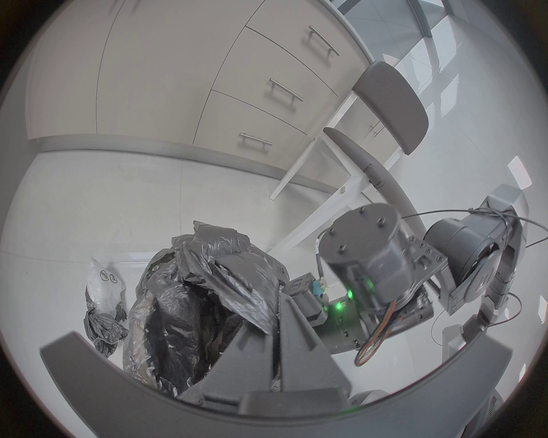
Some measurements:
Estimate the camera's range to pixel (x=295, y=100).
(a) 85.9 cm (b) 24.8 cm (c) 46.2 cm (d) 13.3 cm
c
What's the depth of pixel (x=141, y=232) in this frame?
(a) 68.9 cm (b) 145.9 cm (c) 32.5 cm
c
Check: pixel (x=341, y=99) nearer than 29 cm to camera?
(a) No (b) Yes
a
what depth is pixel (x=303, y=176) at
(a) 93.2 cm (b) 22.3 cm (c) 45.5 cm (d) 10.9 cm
a
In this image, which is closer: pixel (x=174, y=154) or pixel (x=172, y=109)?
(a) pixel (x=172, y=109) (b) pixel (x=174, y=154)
a
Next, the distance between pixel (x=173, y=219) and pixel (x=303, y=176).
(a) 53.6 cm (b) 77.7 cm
b
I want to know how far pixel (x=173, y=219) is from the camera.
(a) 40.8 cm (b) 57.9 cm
a
